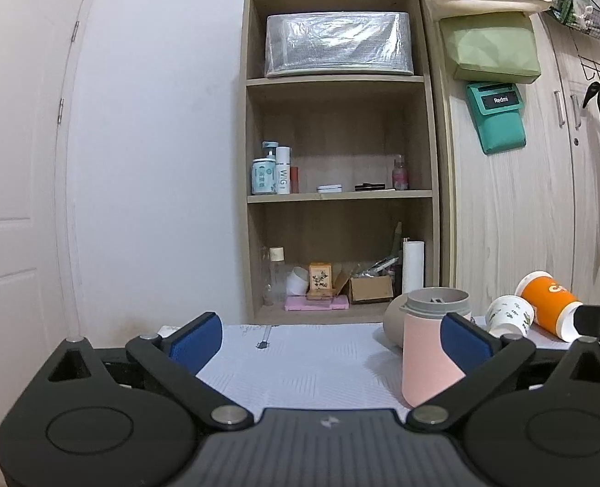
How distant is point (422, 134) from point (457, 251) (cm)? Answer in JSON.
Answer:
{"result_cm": 31.8}
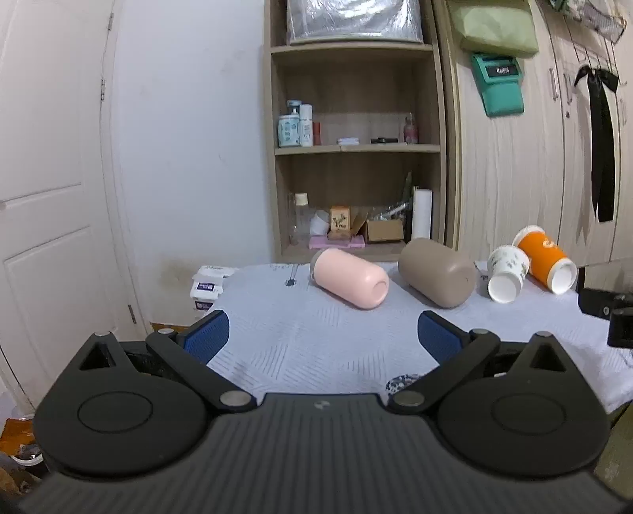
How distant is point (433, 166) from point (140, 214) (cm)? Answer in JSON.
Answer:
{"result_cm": 123.6}
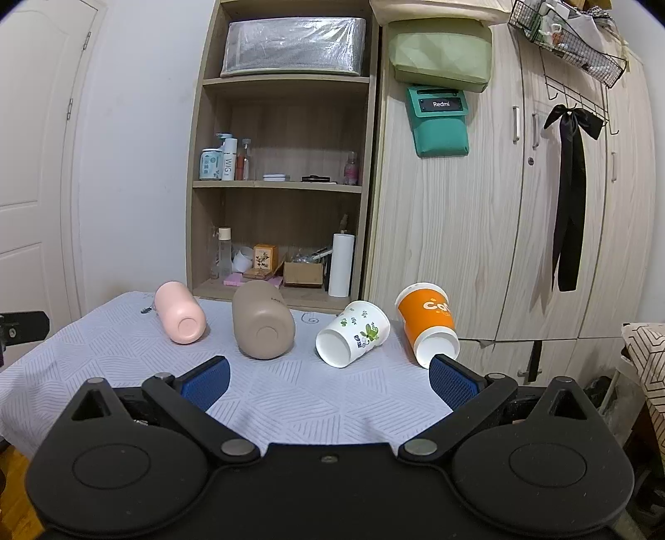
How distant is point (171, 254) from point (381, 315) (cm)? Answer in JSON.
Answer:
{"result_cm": 105.2}
